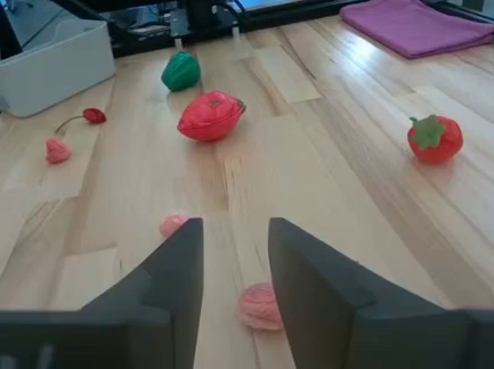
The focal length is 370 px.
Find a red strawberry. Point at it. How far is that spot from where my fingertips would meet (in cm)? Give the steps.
Where the fingertips would meet: at (242, 228), depth ~ 10.9 cm
Red strawberry: at (435, 133), depth ~ 28.8 cm
Forward = object depth - fingertip depth = 28.8 - 10.9 = 17.9 cm
Right of the fingertips ~ 16.9 cm
Down from the fingertips ~ -4.4 cm
Total distance = sqrt(forward**2 + right**2 + down**2) = sqrt(17.9**2 + 16.9**2 + (-4.4)**2) = 25.0 cm
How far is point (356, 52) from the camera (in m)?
0.527
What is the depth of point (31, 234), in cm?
32.4
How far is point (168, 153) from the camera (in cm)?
39.5
